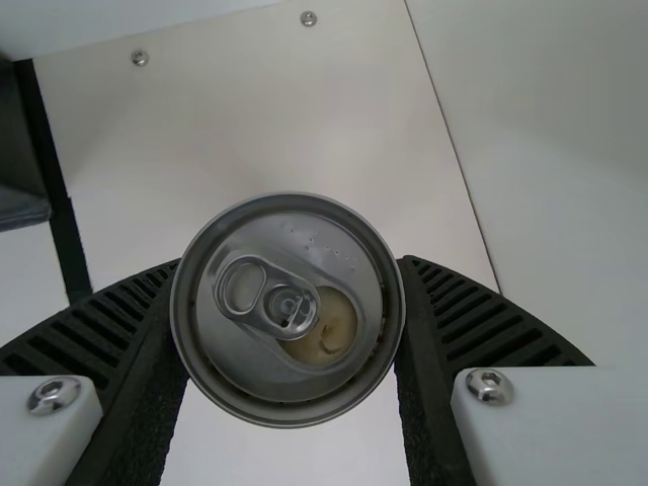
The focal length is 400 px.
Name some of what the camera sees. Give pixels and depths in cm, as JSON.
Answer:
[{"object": "can", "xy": [289, 376], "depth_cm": 9.2}]

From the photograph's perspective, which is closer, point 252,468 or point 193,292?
point 193,292

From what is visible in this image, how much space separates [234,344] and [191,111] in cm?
26.5

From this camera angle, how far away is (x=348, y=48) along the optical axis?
32.5cm

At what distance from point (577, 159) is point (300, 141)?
8.88 inches

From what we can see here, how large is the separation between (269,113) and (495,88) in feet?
0.610

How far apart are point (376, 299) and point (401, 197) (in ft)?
0.757

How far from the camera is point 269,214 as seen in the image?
0.098 metres

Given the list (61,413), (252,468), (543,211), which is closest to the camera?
(61,413)

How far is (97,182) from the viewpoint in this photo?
0.300 metres

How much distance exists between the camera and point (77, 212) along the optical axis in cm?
29.6

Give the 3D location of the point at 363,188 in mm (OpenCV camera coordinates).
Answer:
(31, -42, 315)

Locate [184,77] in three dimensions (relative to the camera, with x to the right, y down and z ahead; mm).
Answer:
(-111, -131, 312)

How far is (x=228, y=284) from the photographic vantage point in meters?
0.093

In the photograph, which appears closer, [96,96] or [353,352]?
[353,352]

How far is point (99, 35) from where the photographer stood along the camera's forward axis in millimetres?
304

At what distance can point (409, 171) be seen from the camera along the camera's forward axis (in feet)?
1.046

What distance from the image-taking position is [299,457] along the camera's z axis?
0.952 ft
